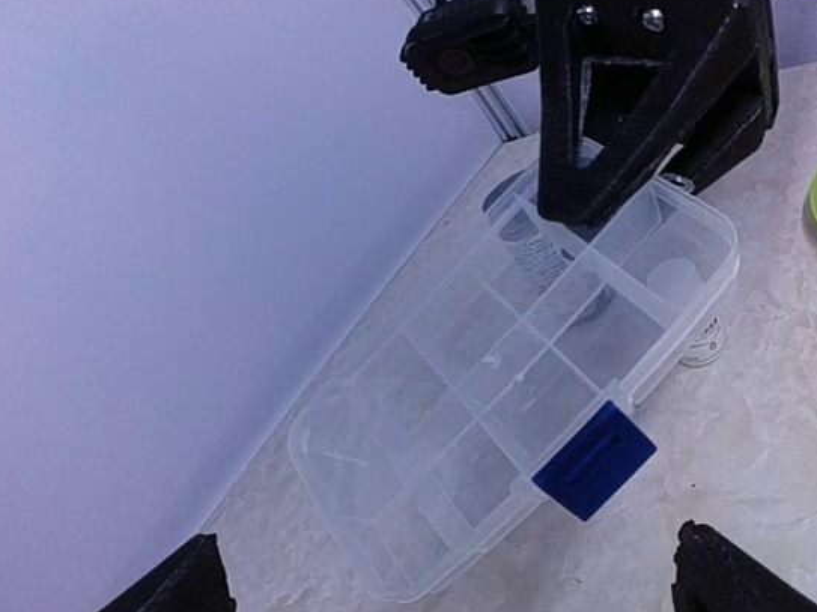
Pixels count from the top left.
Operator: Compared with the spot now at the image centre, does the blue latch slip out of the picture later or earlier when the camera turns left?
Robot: Earlier.
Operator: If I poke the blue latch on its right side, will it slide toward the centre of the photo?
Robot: Yes.
